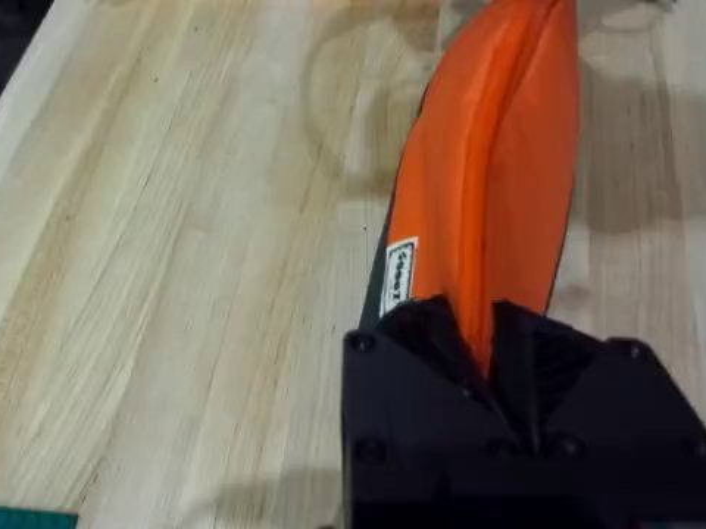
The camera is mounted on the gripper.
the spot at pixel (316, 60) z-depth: 36.6cm.
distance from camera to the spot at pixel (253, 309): 28.7cm.
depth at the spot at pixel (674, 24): 34.2cm.
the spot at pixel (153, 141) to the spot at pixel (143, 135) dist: 1.0cm.
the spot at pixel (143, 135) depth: 35.4cm.
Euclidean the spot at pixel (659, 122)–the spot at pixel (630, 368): 23.9cm.
